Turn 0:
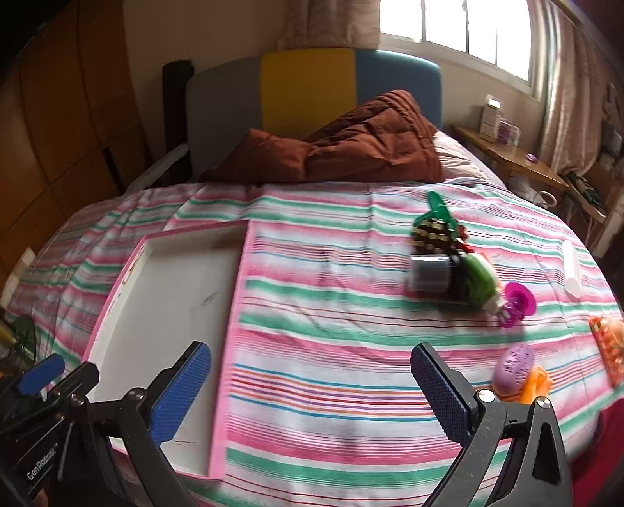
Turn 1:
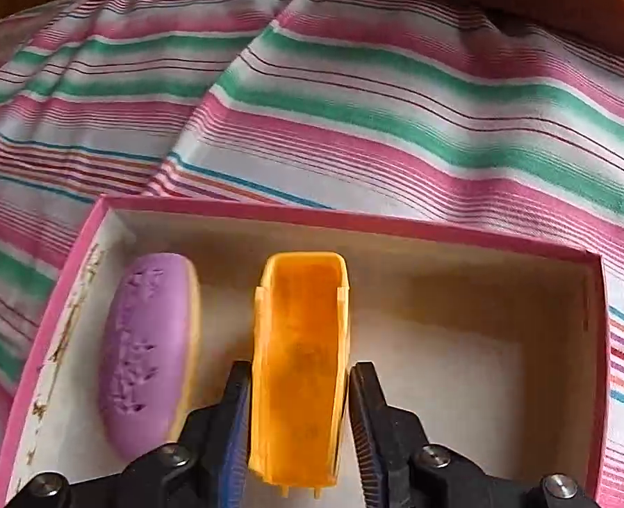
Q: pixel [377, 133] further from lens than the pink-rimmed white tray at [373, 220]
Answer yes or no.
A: Yes
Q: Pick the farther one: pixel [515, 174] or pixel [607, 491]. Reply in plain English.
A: Pixel [515, 174], it's more distant.
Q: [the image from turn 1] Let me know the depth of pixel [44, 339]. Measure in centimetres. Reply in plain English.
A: Maybe 13.7 cm.
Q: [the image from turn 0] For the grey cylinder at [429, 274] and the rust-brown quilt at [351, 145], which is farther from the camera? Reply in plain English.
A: The rust-brown quilt is farther.
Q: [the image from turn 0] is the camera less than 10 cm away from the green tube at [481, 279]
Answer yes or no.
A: No
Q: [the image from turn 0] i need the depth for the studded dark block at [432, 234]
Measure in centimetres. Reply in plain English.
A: I'd say 26.3 cm.
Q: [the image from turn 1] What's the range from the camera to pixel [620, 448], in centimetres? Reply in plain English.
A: 10.8 cm.
